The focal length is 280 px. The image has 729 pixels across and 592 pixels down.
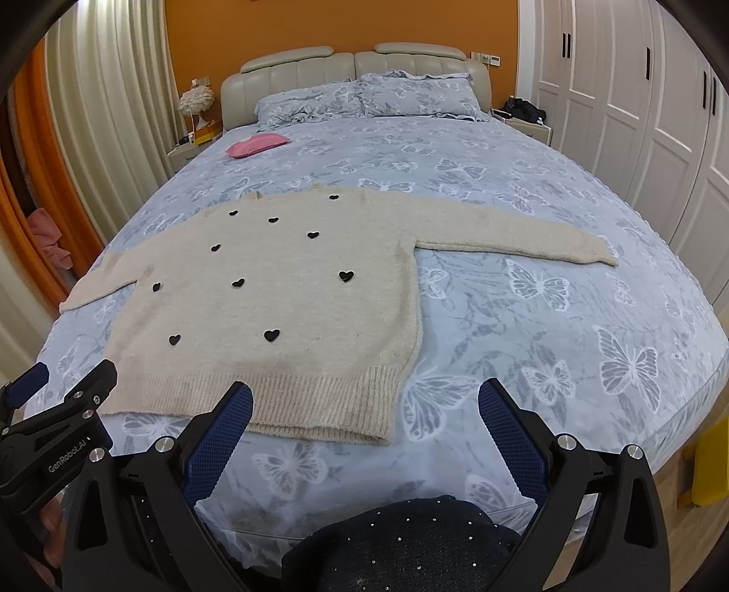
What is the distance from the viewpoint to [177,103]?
1.439 metres

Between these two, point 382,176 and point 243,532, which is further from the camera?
point 382,176

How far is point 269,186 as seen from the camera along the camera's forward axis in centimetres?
65.9

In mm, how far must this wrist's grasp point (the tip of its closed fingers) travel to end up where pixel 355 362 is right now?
166

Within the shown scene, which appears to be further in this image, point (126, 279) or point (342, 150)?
point (342, 150)

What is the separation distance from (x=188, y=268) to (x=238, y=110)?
1.653 metres

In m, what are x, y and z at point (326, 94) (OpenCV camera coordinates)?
(-0.219, -1.179, 1.236)

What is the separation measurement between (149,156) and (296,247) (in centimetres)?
184.4

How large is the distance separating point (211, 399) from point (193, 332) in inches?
4.46

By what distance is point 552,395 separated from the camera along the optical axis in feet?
0.840

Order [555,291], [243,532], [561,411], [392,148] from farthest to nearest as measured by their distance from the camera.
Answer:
[392,148] > [555,291] > [561,411] > [243,532]

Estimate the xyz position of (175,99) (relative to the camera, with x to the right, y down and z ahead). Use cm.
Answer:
(-154.0, -167.1, 141.3)

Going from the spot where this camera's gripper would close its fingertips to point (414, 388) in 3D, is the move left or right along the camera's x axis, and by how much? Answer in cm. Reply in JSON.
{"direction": "right", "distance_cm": 4.9}

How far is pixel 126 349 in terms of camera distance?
12.41 inches

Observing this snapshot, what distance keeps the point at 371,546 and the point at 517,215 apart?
59.8cm

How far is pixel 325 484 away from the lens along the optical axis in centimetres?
21.8

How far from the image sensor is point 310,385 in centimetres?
27.9

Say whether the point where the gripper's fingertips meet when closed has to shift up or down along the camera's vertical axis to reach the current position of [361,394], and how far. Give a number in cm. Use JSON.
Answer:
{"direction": "down", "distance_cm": 4.4}

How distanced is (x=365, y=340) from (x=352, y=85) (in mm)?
1605

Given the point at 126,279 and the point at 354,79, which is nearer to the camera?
the point at 126,279

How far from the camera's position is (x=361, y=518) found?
14.3 cm

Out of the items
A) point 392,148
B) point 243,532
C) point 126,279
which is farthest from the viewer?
point 392,148

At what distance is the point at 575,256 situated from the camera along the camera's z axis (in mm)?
414

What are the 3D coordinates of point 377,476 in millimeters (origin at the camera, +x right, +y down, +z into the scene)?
(10, 152, 222)

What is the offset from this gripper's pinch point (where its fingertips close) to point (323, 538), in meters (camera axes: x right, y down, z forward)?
(-0.028, 0.111, 0.005)

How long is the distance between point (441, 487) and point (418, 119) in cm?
148.2

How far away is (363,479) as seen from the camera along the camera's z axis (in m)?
0.221
